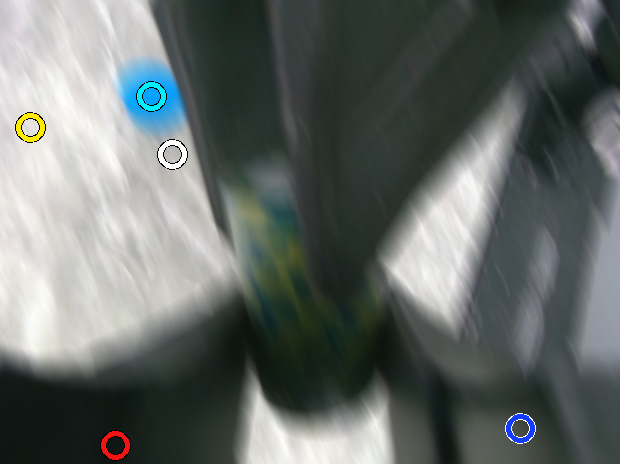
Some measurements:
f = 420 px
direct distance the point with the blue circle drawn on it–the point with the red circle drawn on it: 53 mm.
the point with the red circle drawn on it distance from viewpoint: 59 mm.
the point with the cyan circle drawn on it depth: 363 mm.
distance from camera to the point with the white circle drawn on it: 356 mm.
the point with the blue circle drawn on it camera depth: 41 mm.
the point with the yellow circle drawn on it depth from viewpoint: 342 mm.
